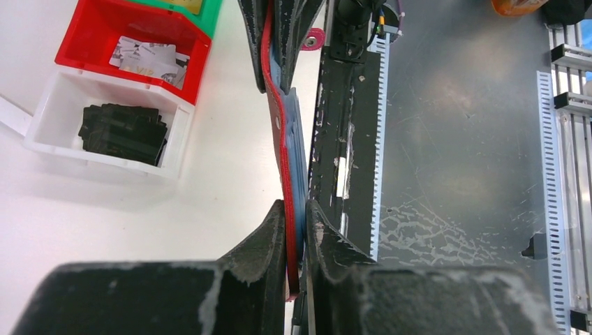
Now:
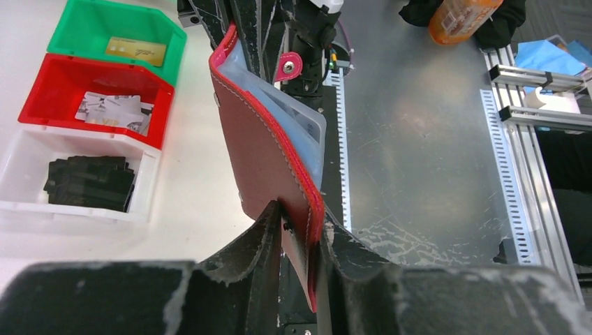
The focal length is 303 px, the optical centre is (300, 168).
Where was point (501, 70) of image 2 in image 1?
[566, 51]
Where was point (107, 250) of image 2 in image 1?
[137, 202]
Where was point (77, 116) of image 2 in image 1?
[111, 61]
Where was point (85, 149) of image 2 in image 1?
[119, 97]
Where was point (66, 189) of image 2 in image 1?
[100, 137]
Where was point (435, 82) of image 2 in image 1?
[488, 58]
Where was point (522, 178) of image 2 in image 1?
[567, 172]
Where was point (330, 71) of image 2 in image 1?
[376, 36]
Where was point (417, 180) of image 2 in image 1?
[455, 163]
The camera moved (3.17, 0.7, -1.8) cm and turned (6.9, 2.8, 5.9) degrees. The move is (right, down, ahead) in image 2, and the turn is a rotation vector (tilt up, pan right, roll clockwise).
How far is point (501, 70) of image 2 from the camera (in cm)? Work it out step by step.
Match in image 1: (566, 51)
Lens distortion: small
With the camera's turn undone = (566, 51) rotated by (-6.9, -2.8, -5.9) degrees = (520, 71)
Parallax in x = 520 - 501 = 19 px
Pixels from centre = 520 - 300 = 220 px
Depth = (focal length × move right - pixels from centre × move ahead) / parallax = (303 × 3.17 - 220 × (-1.8)) / 19 = (960.51 - (-396)) / 19 = 1356.51 / 19 = 71.4 cm
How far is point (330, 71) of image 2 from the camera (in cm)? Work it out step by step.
Match in image 1: (376, 36)
Lens distortion: small
With the camera's turn undone = (376, 36) rotated by (-6.9, -2.8, -5.9) degrees = (346, 73)
Parallax in x = 346 - 330 = 16 px
Pixels from centre = 346 - 300 = 46 px
Depth = (focal length × move right - pixels from centre × move ahead) / parallax = (303 × 3.17 - 46 × (-1.8)) / 16 = (960.51 - (-82.8)) / 16 = 1043.31 / 16 = 65.2 cm
